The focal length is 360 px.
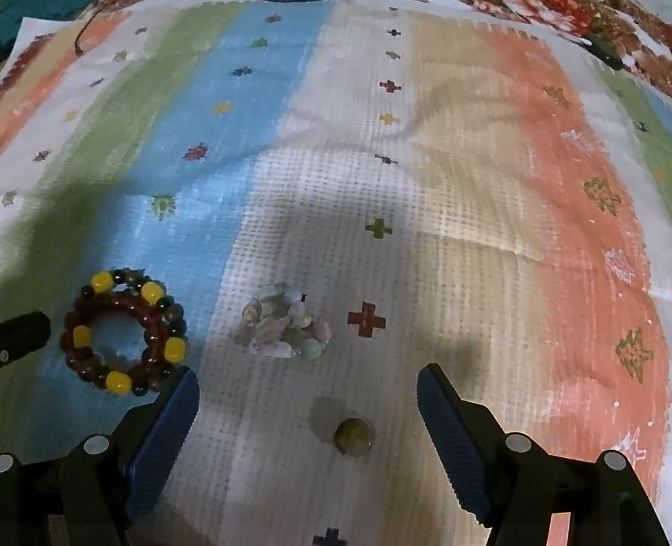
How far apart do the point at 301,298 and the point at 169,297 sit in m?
0.079

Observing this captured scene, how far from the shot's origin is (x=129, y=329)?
188mm

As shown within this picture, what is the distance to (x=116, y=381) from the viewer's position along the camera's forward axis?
0.521ft

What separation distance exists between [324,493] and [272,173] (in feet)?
0.643

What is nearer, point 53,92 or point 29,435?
point 29,435

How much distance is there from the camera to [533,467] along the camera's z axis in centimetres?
6.7

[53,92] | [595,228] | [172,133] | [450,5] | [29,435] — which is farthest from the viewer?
[450,5]

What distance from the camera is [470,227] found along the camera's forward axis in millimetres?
218

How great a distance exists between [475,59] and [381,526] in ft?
1.389

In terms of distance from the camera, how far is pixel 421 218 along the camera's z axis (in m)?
0.220

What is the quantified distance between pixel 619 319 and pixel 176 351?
282 millimetres

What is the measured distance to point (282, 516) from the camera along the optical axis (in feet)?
0.474

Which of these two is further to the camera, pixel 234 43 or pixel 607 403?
pixel 234 43

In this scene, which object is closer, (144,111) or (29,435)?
(29,435)

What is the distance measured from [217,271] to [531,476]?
0.613 ft

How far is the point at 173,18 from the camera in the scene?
385 millimetres

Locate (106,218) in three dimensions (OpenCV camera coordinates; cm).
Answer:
(-16.5, -4.1, 22.3)

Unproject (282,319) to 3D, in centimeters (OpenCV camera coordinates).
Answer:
(-2.8, 2.4, 18.8)

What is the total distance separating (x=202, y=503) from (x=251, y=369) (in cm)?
7.7

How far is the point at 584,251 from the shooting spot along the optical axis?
215mm

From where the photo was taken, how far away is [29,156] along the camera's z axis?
26.1cm

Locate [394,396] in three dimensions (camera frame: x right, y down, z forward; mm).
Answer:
(30, 61, 172)

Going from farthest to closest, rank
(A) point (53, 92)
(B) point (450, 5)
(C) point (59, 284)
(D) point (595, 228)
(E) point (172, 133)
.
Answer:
(B) point (450, 5)
(A) point (53, 92)
(E) point (172, 133)
(D) point (595, 228)
(C) point (59, 284)
